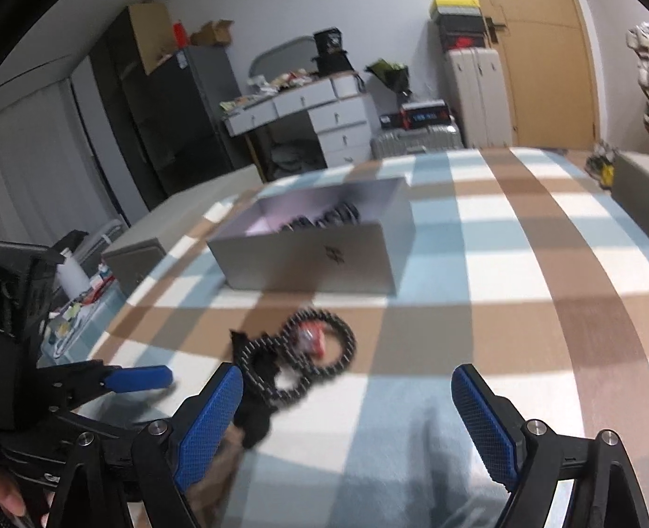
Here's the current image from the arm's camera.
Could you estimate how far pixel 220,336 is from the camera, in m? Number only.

0.244

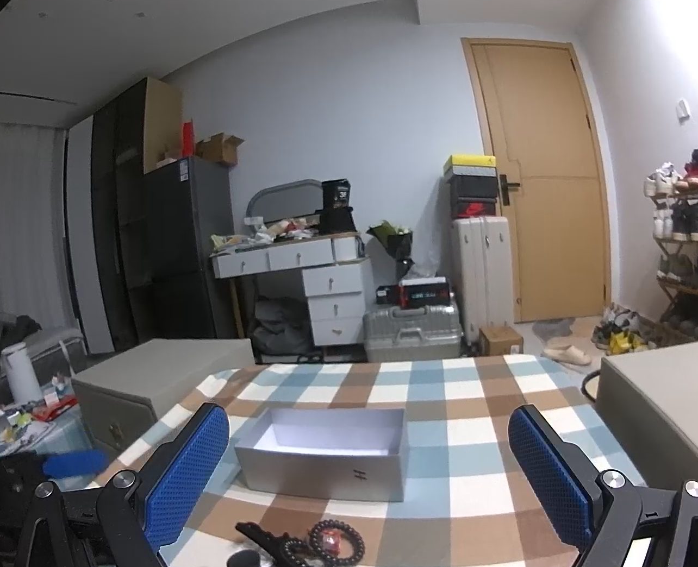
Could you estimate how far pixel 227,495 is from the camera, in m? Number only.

0.313

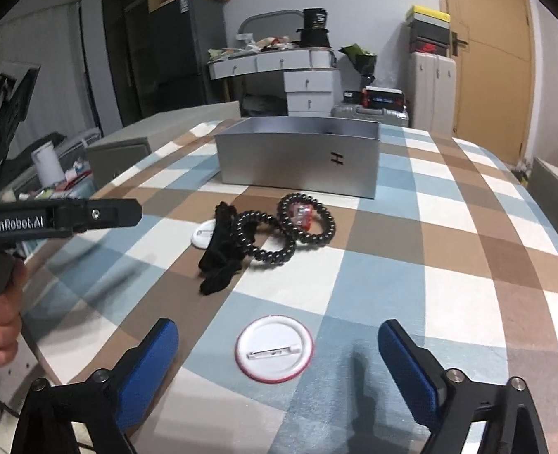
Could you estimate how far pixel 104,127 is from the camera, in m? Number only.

2.432

